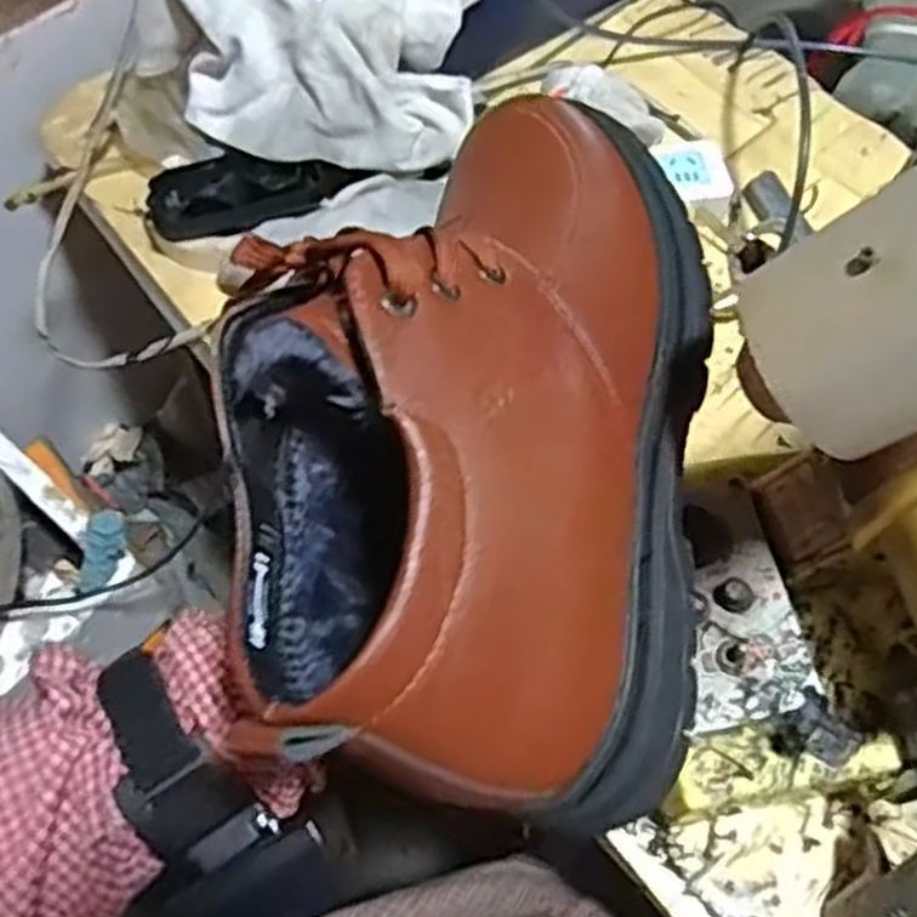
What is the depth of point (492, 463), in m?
0.27
